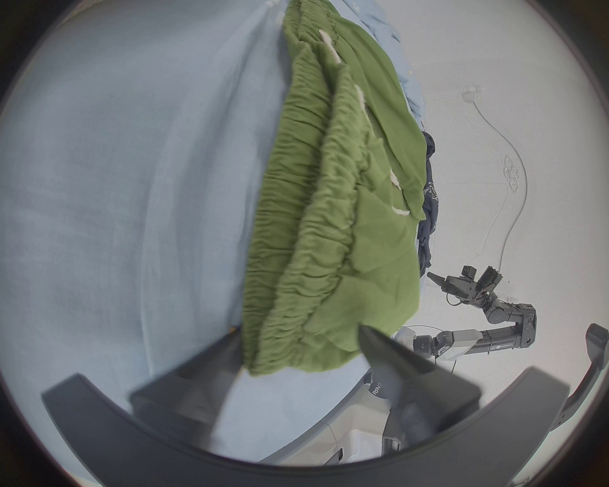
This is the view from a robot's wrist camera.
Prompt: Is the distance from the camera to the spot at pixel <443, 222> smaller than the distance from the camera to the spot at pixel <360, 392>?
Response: No

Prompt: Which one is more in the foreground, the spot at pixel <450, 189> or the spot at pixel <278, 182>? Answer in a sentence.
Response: In this photo, of the spot at pixel <450, 189> and the spot at pixel <278, 182>, the one closer to the camera is the spot at pixel <278, 182>.

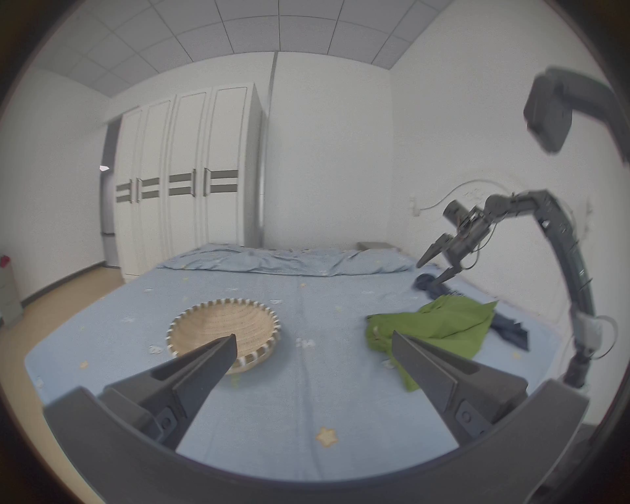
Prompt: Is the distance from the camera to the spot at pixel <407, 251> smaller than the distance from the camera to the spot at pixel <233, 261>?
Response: No

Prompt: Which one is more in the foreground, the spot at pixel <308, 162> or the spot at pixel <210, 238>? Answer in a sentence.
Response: In this photo, of the spot at pixel <308, 162> and the spot at pixel <210, 238>, the one closer to the camera is the spot at pixel <210, 238>.

